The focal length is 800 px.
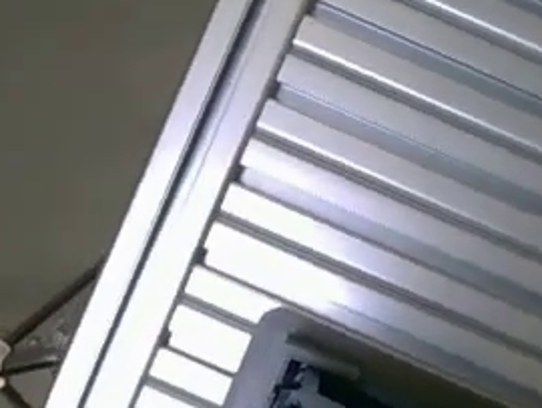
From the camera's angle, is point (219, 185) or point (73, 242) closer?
point (219, 185)

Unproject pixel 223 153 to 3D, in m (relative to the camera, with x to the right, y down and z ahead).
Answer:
(-0.020, -0.021, 0.358)

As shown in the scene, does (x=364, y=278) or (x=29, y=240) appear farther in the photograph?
(x=29, y=240)

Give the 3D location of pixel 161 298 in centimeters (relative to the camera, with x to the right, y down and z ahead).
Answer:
(-4.8, 4.2, 35.2)

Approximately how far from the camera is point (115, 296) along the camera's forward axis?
354mm

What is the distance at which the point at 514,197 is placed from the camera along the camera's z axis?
347mm

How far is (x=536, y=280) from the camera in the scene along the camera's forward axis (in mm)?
342

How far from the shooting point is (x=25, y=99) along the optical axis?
3.963 ft

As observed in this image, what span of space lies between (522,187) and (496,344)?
69 millimetres

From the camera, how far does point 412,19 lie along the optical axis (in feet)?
1.183

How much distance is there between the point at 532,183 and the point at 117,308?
0.626ft

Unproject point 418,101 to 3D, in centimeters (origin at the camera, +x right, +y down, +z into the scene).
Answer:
(6.5, -4.4, 35.6)

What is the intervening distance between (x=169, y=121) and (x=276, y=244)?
0.233ft

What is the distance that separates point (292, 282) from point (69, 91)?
926 mm

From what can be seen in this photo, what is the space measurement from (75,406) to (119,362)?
28mm

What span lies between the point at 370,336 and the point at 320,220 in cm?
5.6

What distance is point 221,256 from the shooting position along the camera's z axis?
13.92 inches

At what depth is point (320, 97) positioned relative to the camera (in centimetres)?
35.9

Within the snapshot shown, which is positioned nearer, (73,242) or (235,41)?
(235,41)

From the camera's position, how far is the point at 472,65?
1.168 ft

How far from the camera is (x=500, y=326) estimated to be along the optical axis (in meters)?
0.340
